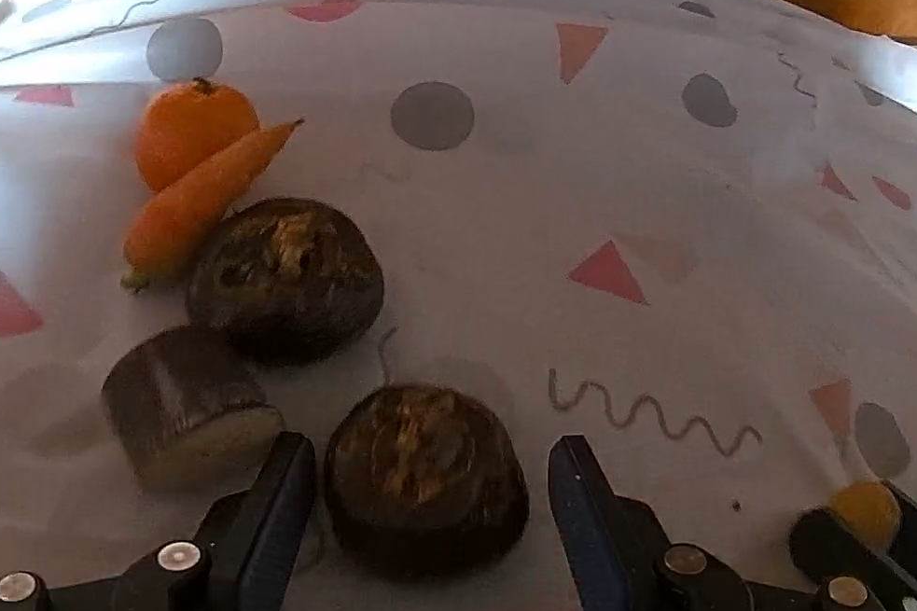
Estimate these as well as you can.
Q1. Is a small rightward camera yaw a good way to centre the carrot?
a: yes
b: no
A1. b: no

Q2. Would you be wrong to say the orange seen at x=193, y=125 is in neither the centre nor the right of the picture?
a: yes
b: no
A2. b: no

Q3. To push the dark round root away from the carrot, which side of the dark round root does my hand go on, right or left, from the camera's view?
a: left
b: right
A3. a: left

Q4. If the orange seen at x=193, y=125 should be pushed toward the dark round root, do the fingers go on its right or left side in the camera image?
a: left
b: right
A4. a: left

Q5. Reading the image from its top edge downward, does the orange seen at x=193, y=125 come after the dark round root?
a: no
b: yes
A5. a: no

